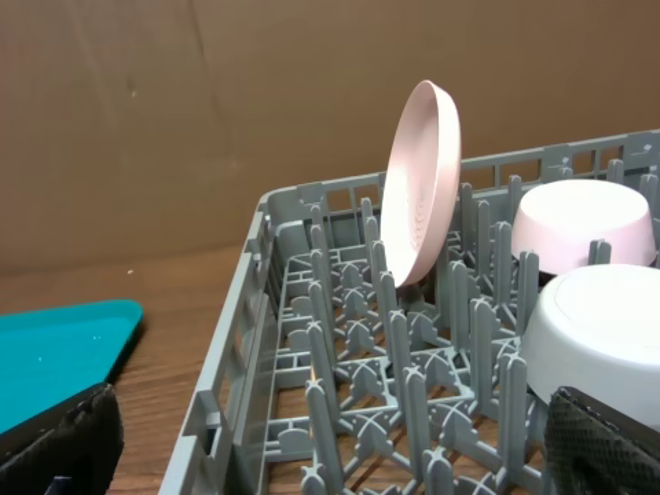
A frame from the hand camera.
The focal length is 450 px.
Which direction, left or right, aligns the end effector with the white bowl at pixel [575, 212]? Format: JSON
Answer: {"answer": "right"}
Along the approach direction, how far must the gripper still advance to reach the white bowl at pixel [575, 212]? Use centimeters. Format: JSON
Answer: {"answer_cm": 27.4}
